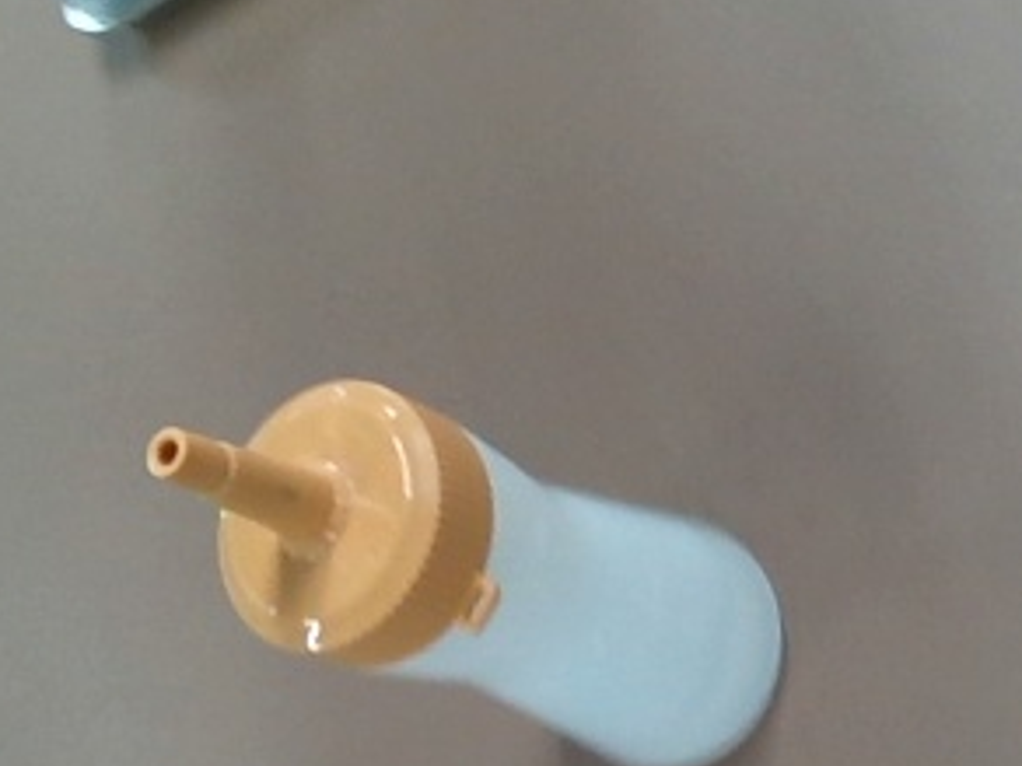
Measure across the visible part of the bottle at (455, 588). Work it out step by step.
Physical size ≈ 4.5 cm
Edges: (425, 675), (501, 457)
Apparent size = √((501 − 425)² + (675 − 457)²) = 231 px
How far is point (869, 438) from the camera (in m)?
0.373
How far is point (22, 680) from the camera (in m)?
0.518
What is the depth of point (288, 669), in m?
0.454
